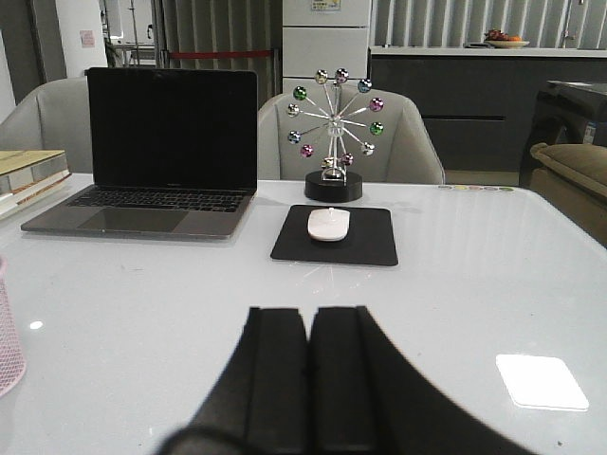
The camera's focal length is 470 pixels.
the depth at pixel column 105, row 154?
845 millimetres.
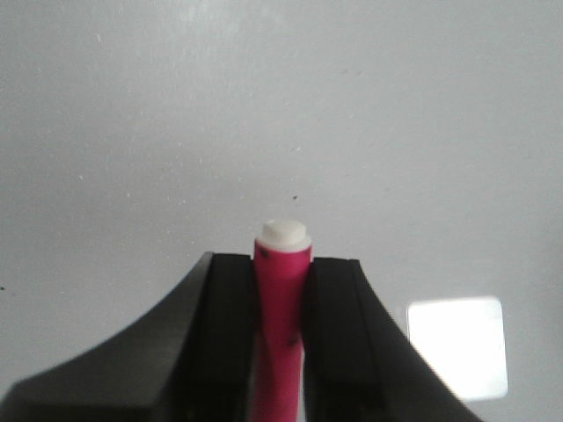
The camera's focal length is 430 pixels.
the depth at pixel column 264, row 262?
107 millimetres.
